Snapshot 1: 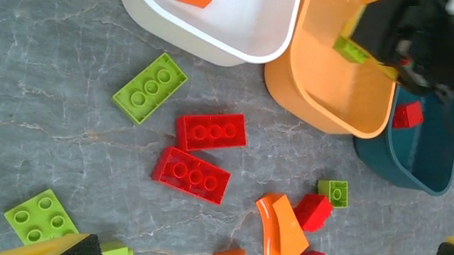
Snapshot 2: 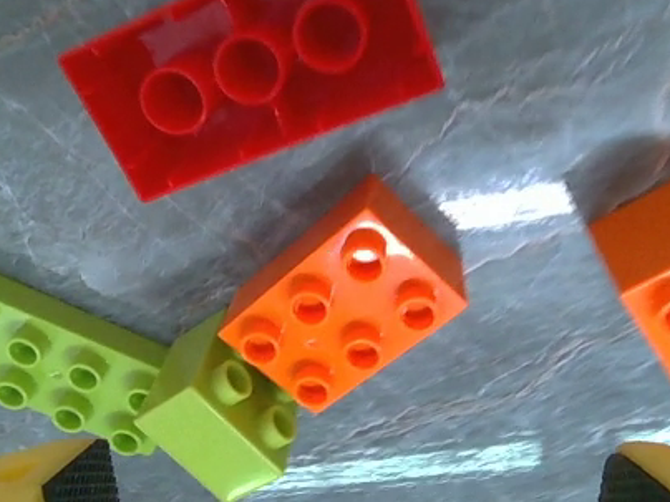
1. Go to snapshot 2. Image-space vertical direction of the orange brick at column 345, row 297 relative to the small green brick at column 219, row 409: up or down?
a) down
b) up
b) up
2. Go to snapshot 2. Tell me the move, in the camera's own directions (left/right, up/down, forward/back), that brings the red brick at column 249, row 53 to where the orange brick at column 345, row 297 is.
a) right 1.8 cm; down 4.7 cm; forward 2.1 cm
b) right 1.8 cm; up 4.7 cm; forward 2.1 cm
a) right 1.8 cm; down 4.7 cm; forward 2.1 cm
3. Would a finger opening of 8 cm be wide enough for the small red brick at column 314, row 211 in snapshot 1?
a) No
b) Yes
b) Yes
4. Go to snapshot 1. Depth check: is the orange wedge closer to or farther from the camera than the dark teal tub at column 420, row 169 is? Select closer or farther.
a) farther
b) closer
b) closer
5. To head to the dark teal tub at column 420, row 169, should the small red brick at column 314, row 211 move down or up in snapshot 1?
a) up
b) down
a) up
